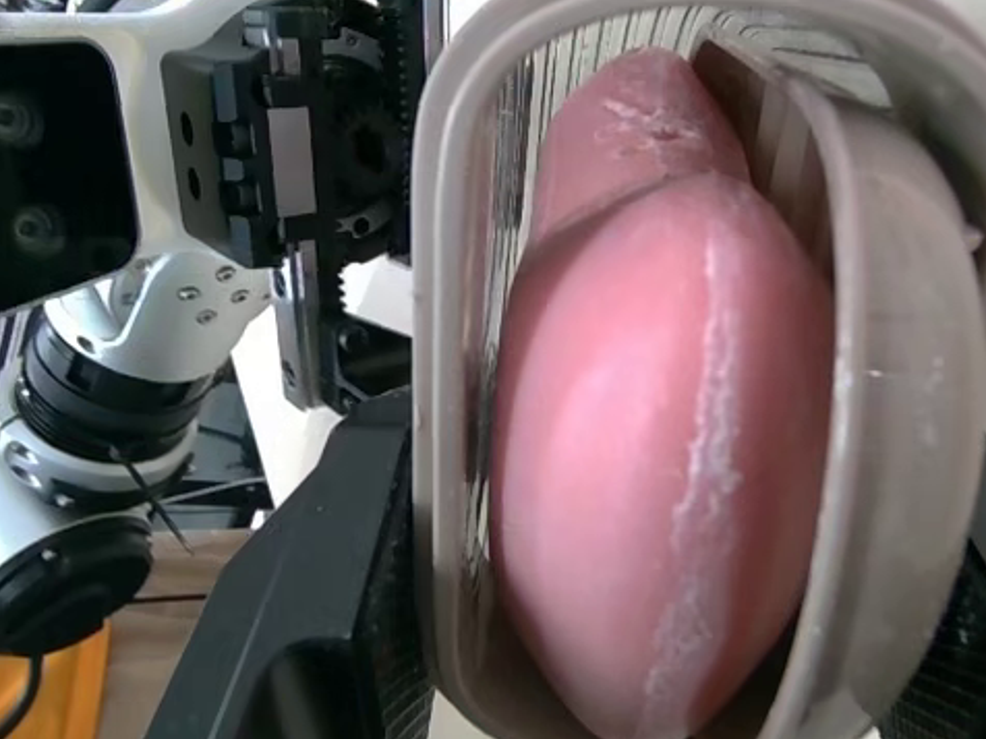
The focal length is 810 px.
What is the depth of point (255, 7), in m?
0.156
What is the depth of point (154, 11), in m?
0.158
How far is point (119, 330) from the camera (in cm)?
24.5
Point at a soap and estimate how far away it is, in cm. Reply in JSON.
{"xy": [659, 481], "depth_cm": 5.4}
